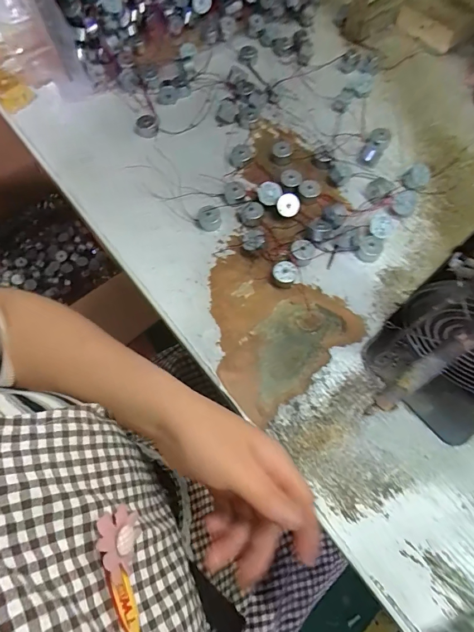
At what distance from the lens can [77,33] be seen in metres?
0.437

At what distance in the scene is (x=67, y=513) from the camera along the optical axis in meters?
0.193

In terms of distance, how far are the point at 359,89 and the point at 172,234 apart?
309 mm

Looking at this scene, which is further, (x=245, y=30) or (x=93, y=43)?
(x=245, y=30)

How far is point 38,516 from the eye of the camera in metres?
0.183

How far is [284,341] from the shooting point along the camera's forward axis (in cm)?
33.1

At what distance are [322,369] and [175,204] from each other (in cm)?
23.4

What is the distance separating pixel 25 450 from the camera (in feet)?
0.642

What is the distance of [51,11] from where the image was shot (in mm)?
406

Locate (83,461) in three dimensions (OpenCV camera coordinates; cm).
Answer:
(-9.5, 9.1, 22.0)

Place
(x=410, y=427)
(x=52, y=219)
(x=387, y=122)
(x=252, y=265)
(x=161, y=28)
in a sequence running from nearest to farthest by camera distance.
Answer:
(x=410, y=427), (x=252, y=265), (x=387, y=122), (x=161, y=28), (x=52, y=219)

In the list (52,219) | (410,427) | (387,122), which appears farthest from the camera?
(52,219)

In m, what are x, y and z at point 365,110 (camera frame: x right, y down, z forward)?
(0.164, -0.263, 0.451)

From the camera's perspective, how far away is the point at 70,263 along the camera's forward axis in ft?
2.444

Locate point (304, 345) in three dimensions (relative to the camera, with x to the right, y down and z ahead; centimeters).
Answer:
(6.2, 2.7, 32.9)

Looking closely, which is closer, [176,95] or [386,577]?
[386,577]

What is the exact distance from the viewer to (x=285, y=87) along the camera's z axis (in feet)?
1.478

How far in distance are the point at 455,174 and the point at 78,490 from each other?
47.3 cm

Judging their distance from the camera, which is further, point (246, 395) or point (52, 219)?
point (52, 219)

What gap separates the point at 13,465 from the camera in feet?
0.609

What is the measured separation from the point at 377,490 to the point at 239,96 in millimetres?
461

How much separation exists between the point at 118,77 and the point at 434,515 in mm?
579

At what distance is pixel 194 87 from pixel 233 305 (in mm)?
310
